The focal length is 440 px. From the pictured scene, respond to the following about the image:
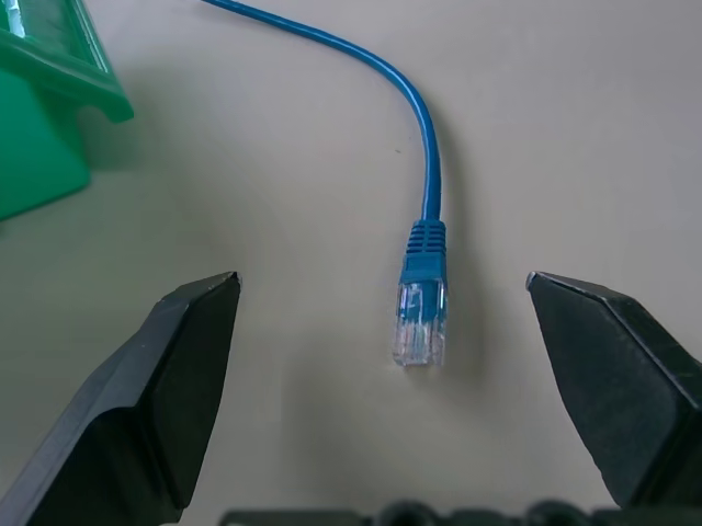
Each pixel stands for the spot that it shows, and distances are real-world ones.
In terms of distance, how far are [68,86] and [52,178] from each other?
0.035m

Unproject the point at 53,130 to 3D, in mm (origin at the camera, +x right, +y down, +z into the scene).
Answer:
(-85, -38, 122)

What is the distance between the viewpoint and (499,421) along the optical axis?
0.306 feet

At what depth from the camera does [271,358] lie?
0.103 m

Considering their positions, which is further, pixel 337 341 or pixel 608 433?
pixel 337 341

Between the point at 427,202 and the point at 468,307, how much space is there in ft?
0.108

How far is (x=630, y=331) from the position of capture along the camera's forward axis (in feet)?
0.225

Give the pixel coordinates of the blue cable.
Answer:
(422, 318)

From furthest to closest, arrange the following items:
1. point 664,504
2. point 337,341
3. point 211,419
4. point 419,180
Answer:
point 419,180 → point 337,341 → point 211,419 → point 664,504

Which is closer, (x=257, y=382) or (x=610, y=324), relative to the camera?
(x=610, y=324)

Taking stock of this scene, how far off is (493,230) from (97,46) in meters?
0.133

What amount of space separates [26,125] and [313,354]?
0.101 meters

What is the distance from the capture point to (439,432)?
0.094 metres

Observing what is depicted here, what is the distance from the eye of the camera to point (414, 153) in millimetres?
139

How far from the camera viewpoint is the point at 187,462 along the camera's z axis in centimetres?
7.0

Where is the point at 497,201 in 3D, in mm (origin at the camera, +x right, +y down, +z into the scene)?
(43, -19, 127)

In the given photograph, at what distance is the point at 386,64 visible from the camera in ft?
0.529

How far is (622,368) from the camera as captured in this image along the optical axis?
0.224ft
